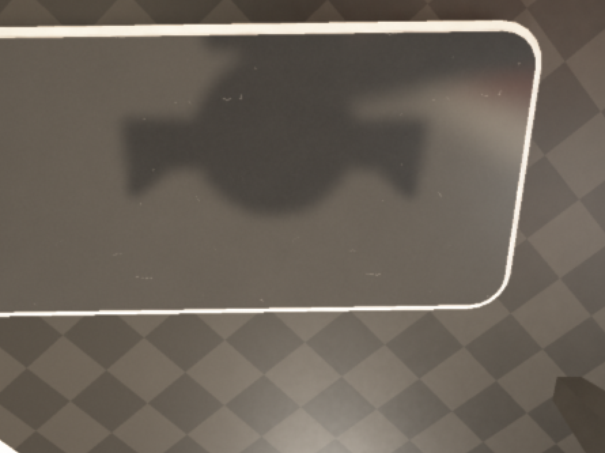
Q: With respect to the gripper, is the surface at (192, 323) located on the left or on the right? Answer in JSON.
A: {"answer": "left"}
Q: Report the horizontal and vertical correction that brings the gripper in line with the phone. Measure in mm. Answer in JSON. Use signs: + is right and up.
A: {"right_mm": -9, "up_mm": 23}
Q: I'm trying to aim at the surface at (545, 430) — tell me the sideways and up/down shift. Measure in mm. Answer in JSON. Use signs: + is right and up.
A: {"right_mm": 81, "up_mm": -60}
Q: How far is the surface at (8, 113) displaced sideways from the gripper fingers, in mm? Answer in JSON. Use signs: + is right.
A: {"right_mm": -56}
